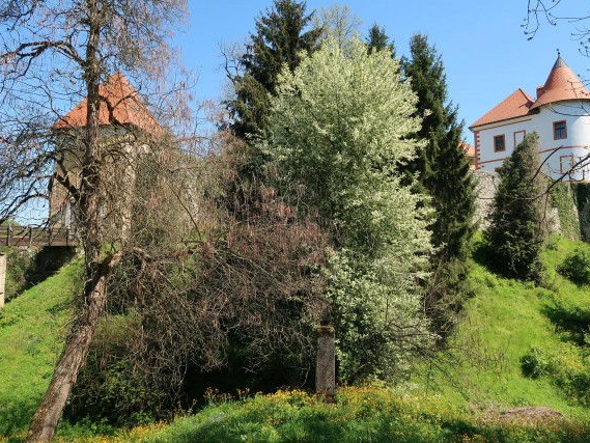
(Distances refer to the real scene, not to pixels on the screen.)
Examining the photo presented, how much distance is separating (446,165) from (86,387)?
539 inches

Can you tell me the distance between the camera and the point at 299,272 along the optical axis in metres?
12.5

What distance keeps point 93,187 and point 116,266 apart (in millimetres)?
1521

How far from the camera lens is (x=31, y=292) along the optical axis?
24.0 m

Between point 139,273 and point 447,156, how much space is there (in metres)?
13.3

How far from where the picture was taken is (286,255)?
1231cm

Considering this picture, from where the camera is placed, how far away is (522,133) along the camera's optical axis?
37672mm

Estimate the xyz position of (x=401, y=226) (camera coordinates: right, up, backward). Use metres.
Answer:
(2.99, -0.14, -14.82)

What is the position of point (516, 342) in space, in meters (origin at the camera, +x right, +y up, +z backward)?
(7.43, -4.06, -17.76)

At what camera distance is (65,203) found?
8.75 metres

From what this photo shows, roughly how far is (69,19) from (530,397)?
1451cm

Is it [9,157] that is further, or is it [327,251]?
[327,251]

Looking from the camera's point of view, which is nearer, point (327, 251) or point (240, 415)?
point (240, 415)

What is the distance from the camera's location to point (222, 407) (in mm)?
9608

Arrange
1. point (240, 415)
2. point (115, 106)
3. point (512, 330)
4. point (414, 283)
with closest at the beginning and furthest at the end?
point (240, 415) → point (115, 106) → point (414, 283) → point (512, 330)

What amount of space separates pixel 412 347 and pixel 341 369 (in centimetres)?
190

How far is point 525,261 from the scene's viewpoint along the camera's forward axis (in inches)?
855

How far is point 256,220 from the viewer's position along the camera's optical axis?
13.1 meters

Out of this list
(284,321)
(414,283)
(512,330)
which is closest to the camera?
(284,321)

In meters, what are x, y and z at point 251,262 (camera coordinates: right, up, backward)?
(-0.90, -0.85, -10.90)

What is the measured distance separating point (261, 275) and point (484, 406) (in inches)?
259

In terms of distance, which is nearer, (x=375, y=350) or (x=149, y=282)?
(x=149, y=282)

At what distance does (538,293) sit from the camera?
21.0 m
